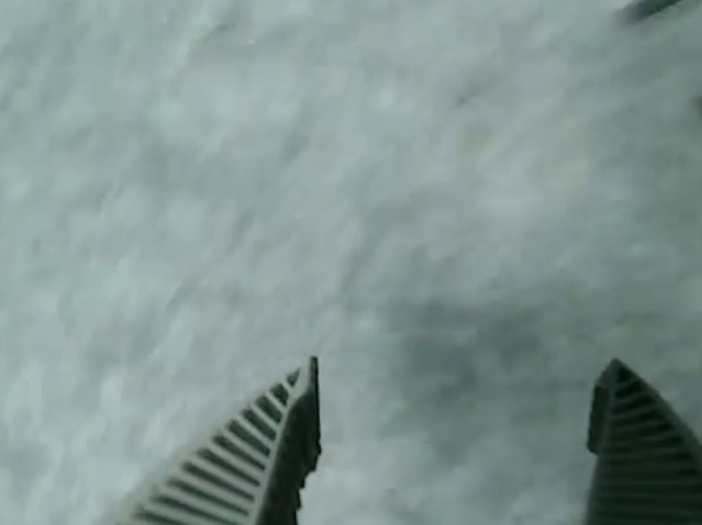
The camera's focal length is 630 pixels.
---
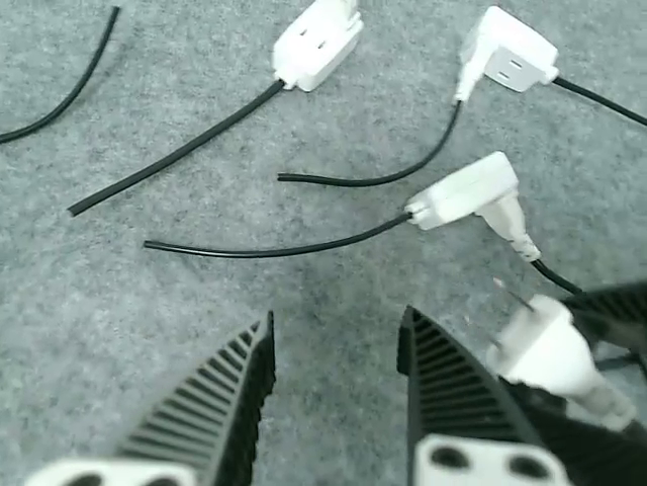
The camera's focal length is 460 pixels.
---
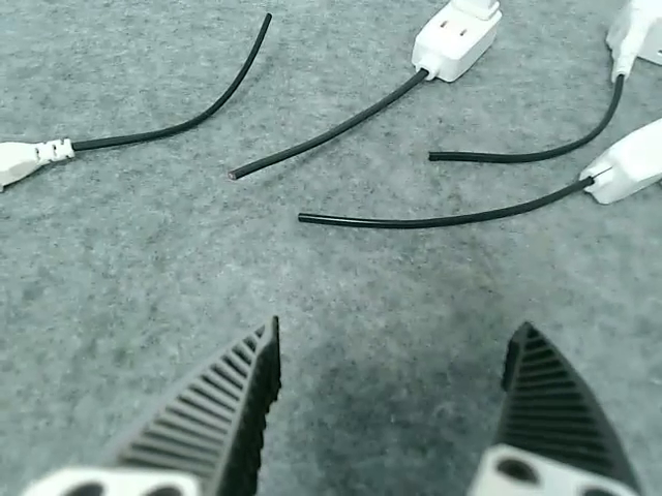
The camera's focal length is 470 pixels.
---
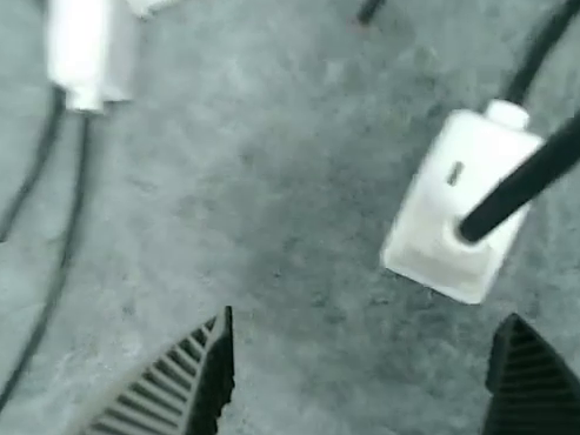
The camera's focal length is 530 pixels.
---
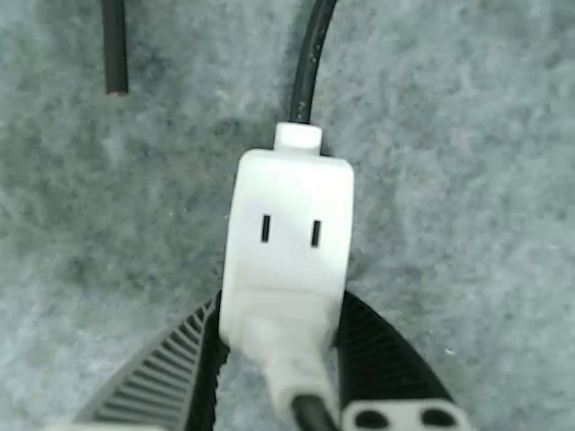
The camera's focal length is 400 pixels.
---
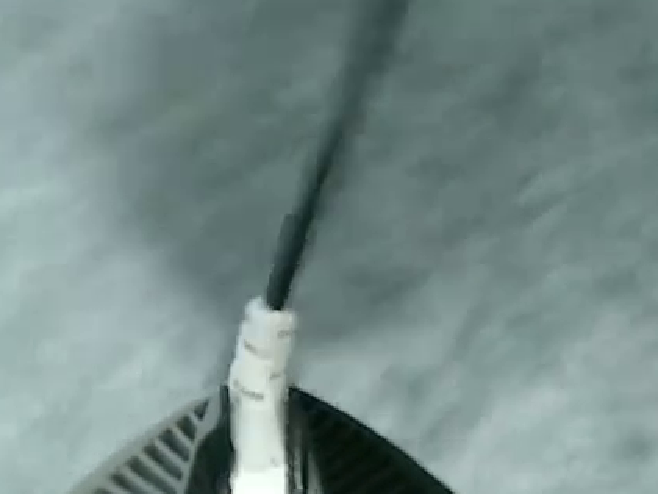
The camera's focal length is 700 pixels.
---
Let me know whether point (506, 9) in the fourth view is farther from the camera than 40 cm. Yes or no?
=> no
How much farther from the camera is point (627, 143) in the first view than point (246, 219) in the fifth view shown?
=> 5.8 cm
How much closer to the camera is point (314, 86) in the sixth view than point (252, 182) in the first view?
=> 6.0 cm
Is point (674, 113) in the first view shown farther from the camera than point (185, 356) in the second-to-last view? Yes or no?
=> yes
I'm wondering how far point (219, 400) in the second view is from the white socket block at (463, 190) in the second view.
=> ~15.1 cm
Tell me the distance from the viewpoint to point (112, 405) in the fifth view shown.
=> ~8.1 cm
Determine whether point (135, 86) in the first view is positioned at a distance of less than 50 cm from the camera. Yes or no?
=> yes
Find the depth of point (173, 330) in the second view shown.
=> ~18.8 cm
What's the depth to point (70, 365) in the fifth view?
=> ~16.8 cm
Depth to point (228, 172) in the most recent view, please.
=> ~12.8 cm
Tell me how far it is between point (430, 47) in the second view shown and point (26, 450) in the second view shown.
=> ~25.6 cm
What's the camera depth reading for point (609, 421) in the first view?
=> ~10.4 cm
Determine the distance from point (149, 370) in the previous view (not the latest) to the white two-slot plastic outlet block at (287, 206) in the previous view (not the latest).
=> ~5.3 cm
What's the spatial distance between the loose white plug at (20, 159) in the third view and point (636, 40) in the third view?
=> ~27.8 cm
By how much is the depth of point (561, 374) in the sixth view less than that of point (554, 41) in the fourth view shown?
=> 3.1 cm
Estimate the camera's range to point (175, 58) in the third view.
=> ~21.6 cm
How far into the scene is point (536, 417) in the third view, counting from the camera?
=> ~8.9 cm
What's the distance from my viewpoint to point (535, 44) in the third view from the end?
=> ~16.1 cm
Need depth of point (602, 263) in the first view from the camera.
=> ~16.7 cm
